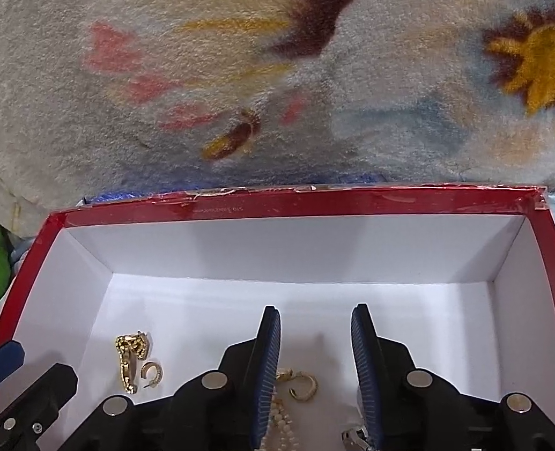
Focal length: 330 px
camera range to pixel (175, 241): 8.3 in.
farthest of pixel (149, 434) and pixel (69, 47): Pixel (69, 47).
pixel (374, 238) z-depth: 6.5 in.
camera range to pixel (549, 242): 4.1 in.
